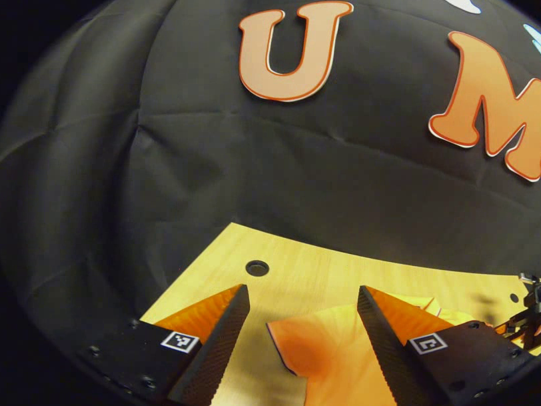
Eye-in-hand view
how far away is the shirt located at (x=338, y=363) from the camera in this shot 10.1 inches
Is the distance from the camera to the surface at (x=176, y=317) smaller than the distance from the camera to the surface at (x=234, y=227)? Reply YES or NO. YES
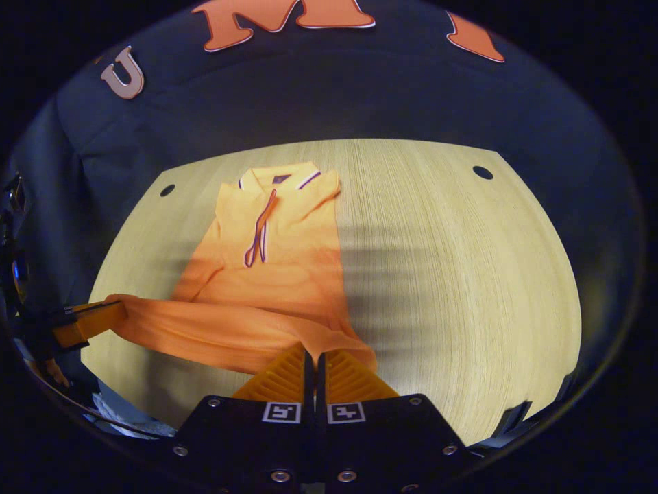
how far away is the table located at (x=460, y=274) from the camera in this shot 10.7 inches
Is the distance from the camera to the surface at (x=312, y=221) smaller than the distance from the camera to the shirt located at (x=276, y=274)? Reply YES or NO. NO
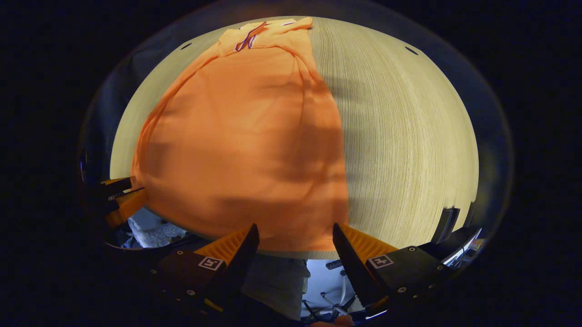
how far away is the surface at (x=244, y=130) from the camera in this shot 6.1 inches
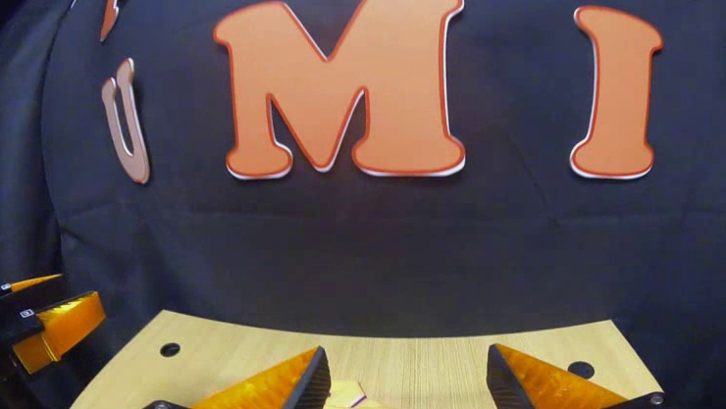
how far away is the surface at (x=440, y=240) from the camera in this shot 17.9 inches
